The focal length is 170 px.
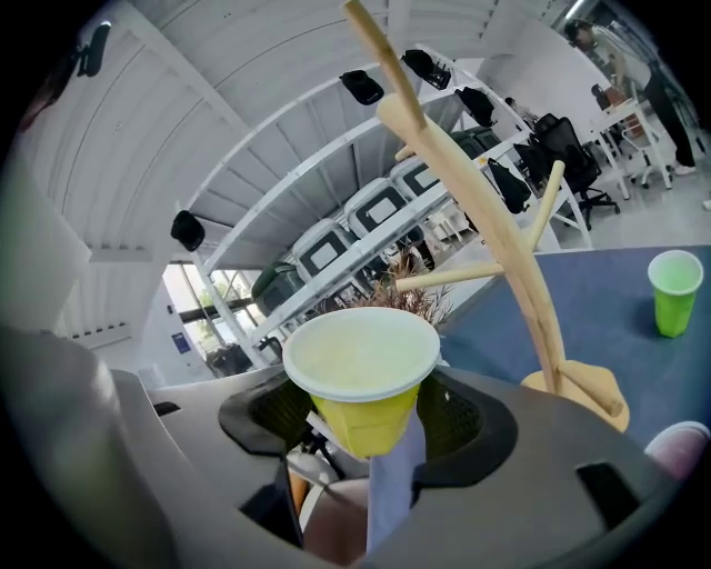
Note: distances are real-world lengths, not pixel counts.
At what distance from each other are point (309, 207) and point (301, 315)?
768mm

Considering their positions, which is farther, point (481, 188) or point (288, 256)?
point (288, 256)

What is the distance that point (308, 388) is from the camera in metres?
0.058

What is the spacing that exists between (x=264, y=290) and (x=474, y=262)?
3.498 feet

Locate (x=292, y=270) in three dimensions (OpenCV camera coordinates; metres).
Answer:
(-0.376, -0.066, 0.845)

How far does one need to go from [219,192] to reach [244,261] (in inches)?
18.04

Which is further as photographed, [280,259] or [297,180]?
[280,259]

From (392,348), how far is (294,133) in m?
1.223

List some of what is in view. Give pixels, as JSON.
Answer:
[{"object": "pink cup", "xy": [680, 443]}, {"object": "yellow cup", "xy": [362, 373]}]

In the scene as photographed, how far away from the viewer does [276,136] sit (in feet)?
2.282

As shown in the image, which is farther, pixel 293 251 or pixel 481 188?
pixel 293 251

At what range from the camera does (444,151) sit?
0.072 m

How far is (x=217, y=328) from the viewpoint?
3.682m

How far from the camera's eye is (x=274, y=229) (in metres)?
0.867

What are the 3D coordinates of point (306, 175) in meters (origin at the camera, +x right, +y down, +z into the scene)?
(-0.243, -0.452, 0.612)

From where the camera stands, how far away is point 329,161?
67.7 centimetres

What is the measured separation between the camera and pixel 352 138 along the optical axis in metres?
0.578

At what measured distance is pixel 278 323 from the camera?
0.640m
